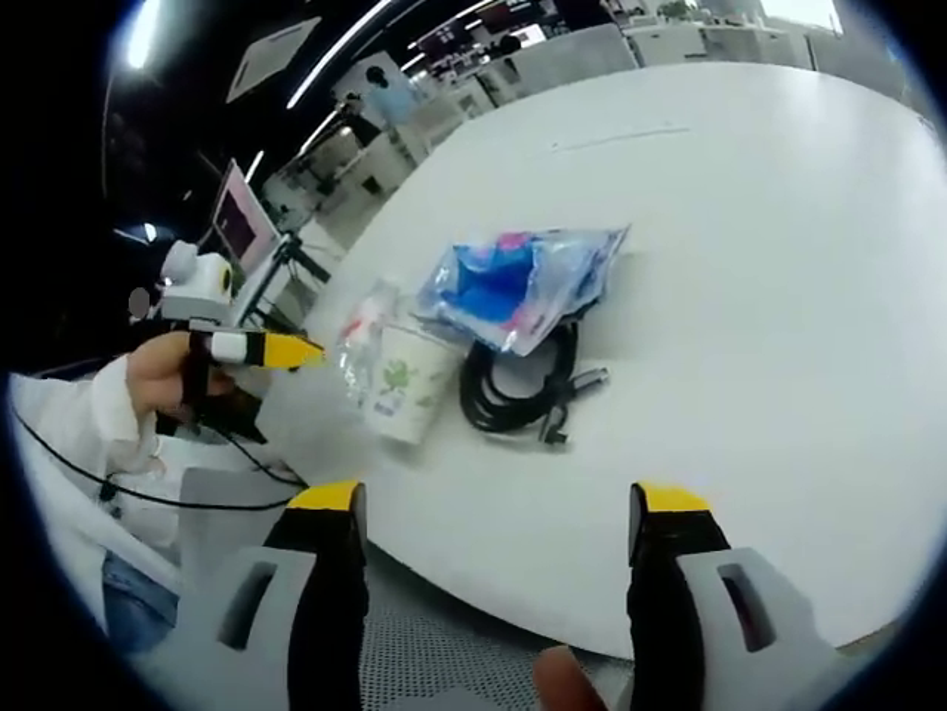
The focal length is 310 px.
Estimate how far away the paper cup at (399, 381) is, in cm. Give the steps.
True size: about 5.6 cm
Opposite edges: (374, 370), (440, 401)
Size in pixels = sqrt((440 - 374)^2 + (401 - 370)^2) = 73 px
Distance from the camera = focal length * true size / size in pixels = 310 * 5.6 / 73 = 23.8 cm
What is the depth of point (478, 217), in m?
0.422
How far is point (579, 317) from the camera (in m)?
0.199
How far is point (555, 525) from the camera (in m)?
0.163
